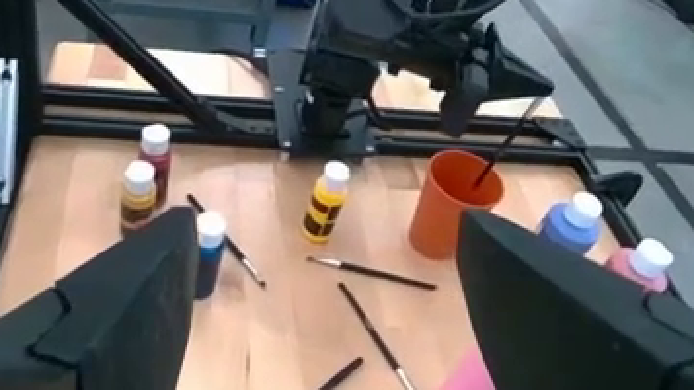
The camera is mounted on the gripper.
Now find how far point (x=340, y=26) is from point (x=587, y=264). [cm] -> about 46.7 cm
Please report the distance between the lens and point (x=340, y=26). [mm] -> about 528 mm
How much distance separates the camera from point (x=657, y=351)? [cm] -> about 6.7 cm
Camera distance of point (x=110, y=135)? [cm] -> about 73.1 cm
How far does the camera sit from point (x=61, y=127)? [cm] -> about 71.1 cm
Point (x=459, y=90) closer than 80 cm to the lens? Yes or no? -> yes
